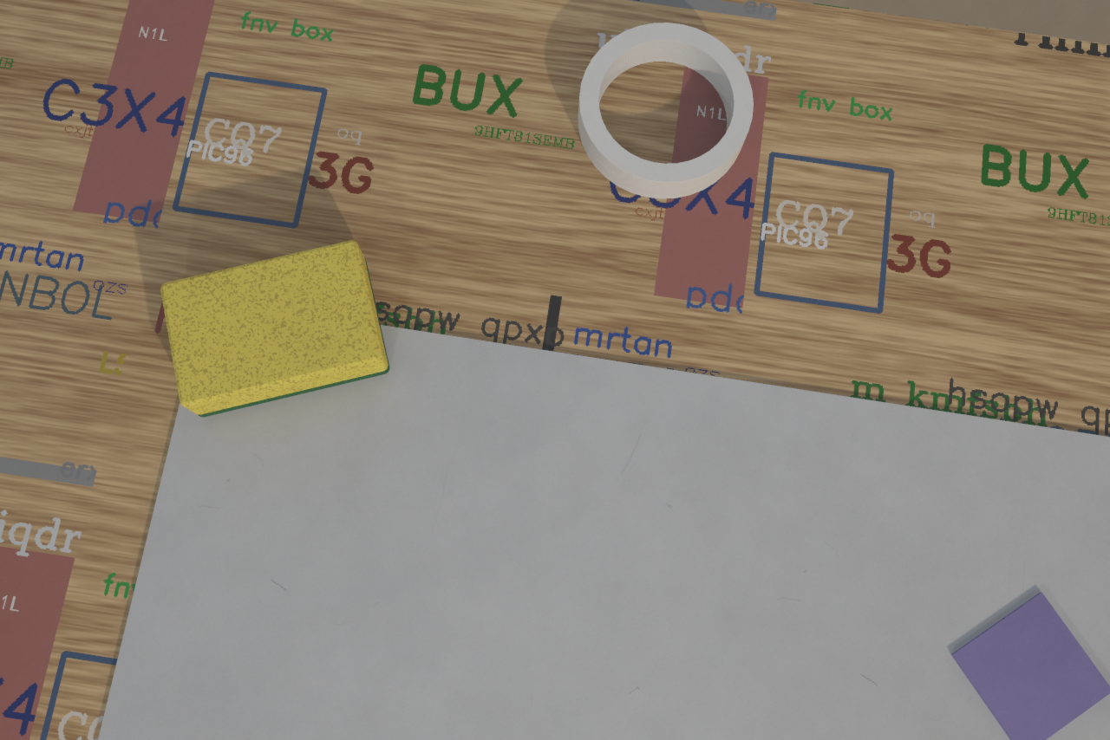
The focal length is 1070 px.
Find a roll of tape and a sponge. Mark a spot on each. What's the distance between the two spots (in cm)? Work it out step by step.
Roll of tape: at (678, 51), depth ≈ 61.8 cm
Sponge: at (273, 329), depth ≈ 55.5 cm
Difference across the image ≈ 27.2 cm
Depth difference = 61.8 − 55.5 = 6.3 cm
Distance = √(difference across the image² + depth difference²) = √(27.2² + 6.3²) = 27.9 cm
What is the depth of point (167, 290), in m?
0.560
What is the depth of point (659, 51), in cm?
62.0
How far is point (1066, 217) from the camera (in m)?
0.611
